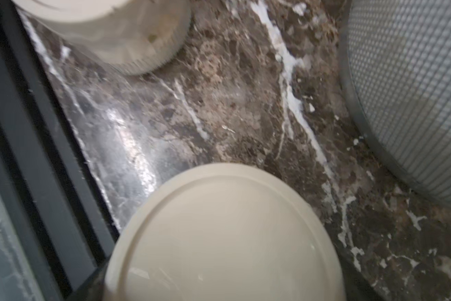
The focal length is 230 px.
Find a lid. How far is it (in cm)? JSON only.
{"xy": [223, 265], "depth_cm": 7.8}
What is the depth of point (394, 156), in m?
0.147
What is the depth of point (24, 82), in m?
0.173
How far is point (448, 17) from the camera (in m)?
0.088
